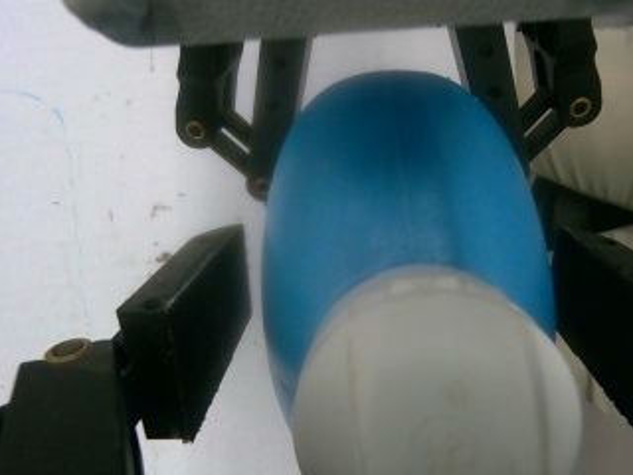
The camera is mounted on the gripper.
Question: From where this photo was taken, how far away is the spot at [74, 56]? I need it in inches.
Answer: 11.8 inches

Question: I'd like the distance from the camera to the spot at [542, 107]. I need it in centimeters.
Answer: 8.5 centimeters

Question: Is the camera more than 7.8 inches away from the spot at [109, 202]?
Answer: Yes

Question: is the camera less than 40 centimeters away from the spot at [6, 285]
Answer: Yes

